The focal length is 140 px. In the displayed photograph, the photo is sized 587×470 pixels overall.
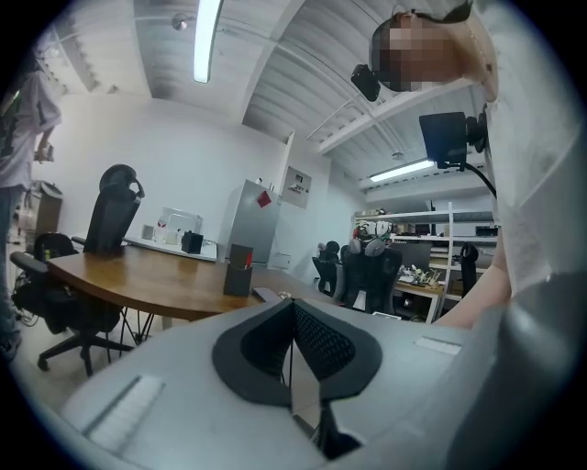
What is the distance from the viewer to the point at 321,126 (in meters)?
1.930

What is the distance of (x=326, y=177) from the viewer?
2560 millimetres

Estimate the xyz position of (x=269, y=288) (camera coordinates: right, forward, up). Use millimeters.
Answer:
(-99, 543, -230)

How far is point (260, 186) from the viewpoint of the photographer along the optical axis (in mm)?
1487

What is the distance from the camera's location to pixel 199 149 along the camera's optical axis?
1.583 meters

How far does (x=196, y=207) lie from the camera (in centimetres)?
162.3

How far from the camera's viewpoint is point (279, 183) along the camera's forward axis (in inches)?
84.31

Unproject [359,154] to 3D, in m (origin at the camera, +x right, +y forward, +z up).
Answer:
(1.350, 2.468, 1.613)

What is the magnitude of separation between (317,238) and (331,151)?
182.6cm

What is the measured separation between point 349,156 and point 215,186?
2.642 metres

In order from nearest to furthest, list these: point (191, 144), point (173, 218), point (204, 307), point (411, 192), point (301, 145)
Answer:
point (204, 307), point (173, 218), point (191, 144), point (301, 145), point (411, 192)

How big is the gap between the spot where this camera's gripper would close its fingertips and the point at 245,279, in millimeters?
379

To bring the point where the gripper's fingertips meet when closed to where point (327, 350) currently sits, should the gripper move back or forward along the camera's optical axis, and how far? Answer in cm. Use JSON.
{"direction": "back", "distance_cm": 4.5}

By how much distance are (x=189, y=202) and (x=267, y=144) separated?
1.561m

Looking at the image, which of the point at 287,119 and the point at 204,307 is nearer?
the point at 204,307

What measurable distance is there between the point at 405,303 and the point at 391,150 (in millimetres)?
2992

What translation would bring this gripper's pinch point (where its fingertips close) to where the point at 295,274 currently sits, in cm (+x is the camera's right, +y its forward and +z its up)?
(3.3, 213.1, -62.7)

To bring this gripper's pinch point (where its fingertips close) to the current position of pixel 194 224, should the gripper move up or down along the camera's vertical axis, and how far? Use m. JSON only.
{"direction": "up", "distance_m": 0.124}

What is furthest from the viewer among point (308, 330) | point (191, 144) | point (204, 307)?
point (191, 144)

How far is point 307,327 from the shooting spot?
0.279ft

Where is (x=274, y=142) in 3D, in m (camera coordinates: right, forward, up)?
(-0.331, 2.200, 1.610)

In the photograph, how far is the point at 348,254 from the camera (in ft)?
3.831

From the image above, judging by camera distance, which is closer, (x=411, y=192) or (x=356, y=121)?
(x=356, y=121)

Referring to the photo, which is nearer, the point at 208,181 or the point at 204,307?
the point at 204,307

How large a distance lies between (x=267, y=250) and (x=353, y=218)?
2505 millimetres

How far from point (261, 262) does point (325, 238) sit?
1571mm

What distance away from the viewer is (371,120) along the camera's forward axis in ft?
4.772
